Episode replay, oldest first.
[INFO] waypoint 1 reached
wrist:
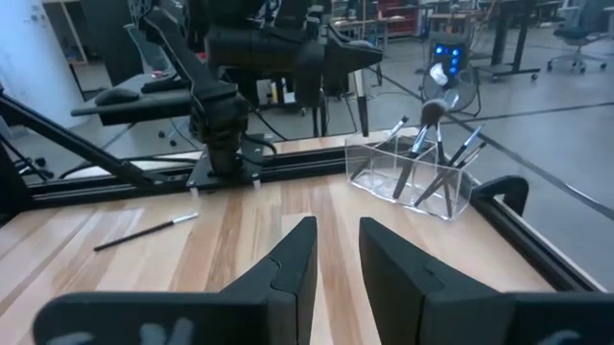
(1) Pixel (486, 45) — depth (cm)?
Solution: 415 centimetres
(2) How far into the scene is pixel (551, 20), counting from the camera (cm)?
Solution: 424 centimetres
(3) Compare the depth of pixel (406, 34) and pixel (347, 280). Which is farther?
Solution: pixel (406, 34)
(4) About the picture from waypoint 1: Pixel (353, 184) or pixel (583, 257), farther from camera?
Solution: pixel (583, 257)
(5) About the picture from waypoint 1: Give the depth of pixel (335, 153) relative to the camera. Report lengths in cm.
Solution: 58 centimetres
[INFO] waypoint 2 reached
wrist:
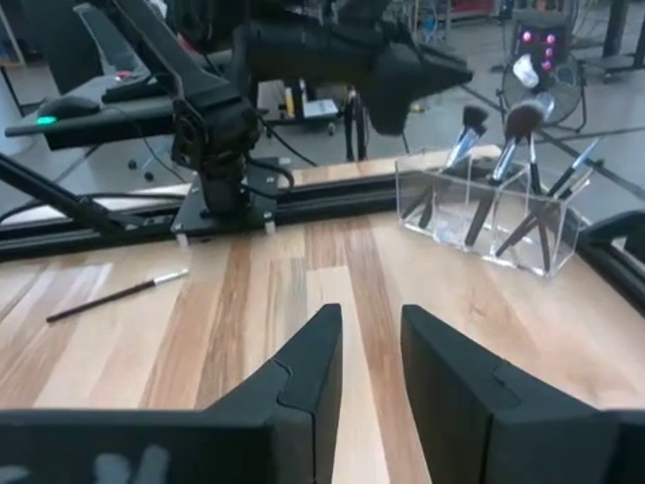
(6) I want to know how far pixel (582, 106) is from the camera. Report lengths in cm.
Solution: 317 centimetres
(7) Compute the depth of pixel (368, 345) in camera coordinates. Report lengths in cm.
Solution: 35 centimetres
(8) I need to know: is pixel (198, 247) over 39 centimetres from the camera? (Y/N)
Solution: Y
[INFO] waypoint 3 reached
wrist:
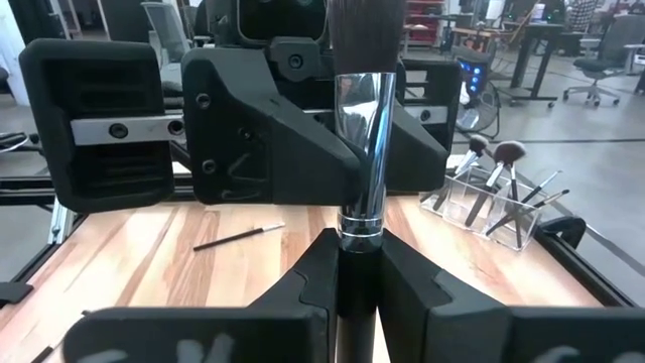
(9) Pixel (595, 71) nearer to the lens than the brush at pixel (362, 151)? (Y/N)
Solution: N
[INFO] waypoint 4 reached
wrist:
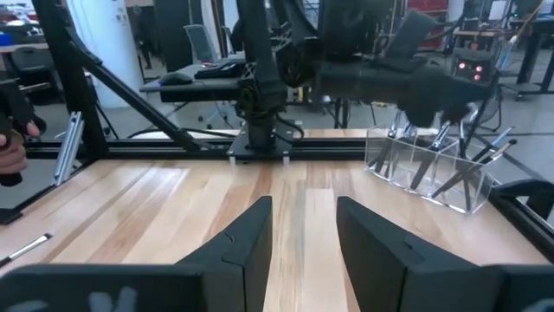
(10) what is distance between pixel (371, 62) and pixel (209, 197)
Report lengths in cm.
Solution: 31 centimetres
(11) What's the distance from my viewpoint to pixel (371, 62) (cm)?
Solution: 35 centimetres
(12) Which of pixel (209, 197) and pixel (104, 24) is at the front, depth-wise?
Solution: pixel (209, 197)
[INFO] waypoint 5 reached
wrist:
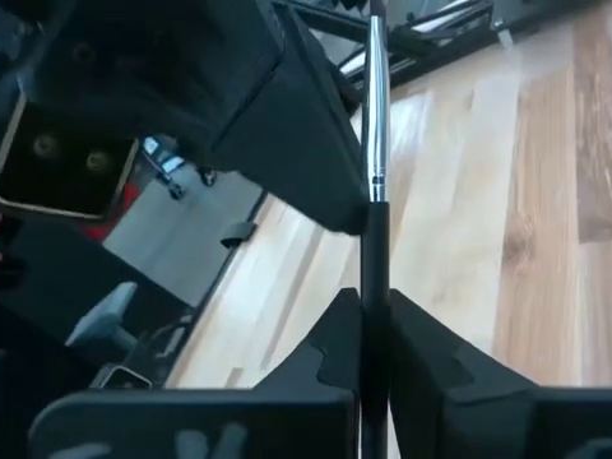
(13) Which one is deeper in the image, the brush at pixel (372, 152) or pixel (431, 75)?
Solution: pixel (431, 75)
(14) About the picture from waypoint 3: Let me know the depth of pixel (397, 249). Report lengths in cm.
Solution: 9 centimetres
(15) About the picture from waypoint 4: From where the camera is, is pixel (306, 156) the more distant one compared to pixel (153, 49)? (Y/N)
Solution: N
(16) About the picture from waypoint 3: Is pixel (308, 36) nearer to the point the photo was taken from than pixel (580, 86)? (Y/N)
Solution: Y
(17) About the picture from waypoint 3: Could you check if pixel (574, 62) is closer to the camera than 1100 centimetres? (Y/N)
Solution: Y
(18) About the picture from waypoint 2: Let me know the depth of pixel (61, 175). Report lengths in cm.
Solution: 327 centimetres
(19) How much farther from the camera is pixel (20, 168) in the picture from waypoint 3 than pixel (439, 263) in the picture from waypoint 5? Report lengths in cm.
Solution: 211 centimetres
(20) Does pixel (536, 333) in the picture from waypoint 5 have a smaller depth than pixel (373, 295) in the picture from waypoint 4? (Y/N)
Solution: N
